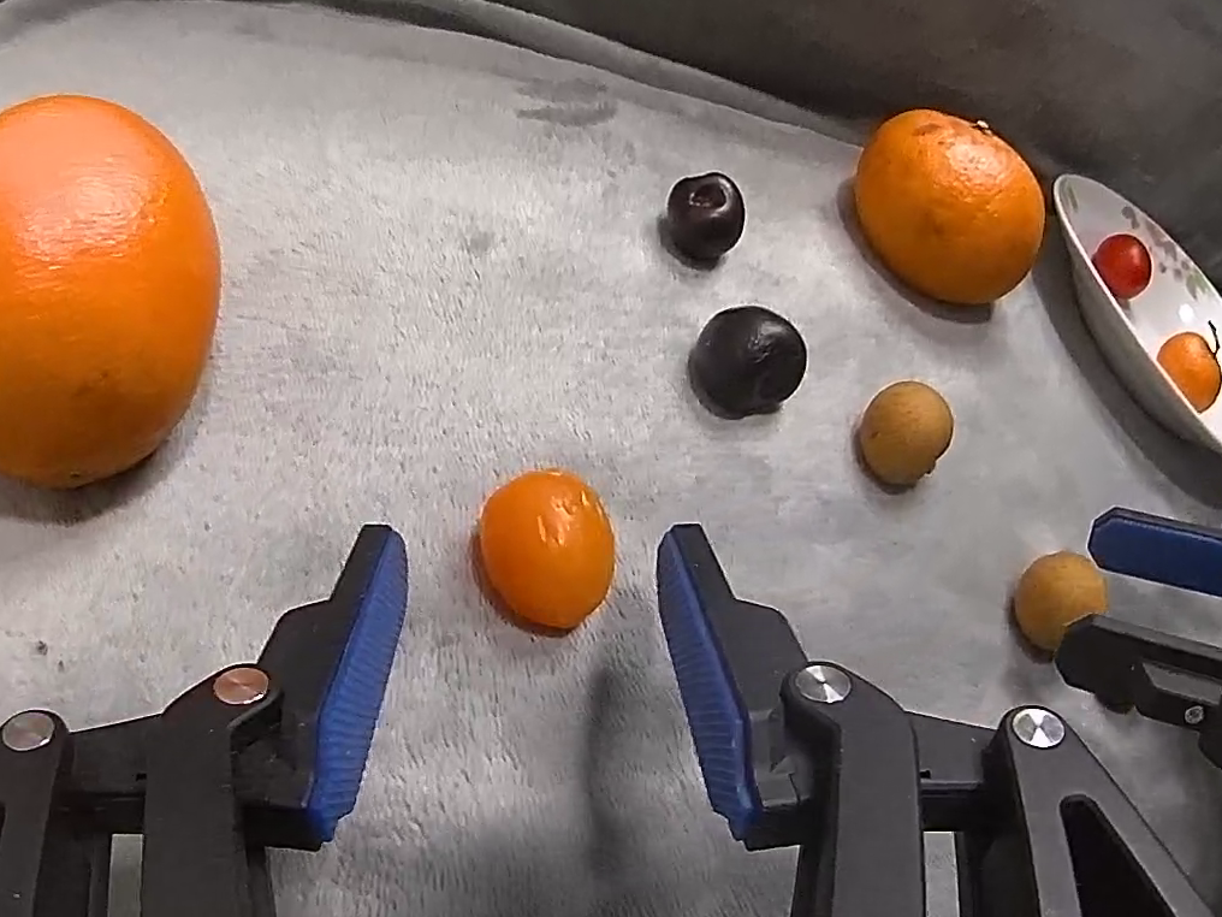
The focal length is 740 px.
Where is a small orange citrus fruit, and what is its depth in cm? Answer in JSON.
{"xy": [544, 522], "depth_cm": 12.6}
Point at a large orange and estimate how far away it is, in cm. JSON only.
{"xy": [63, 252], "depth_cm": 9.5}
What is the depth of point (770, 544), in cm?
15.3
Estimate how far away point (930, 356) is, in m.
0.211
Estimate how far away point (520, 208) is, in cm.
20.0
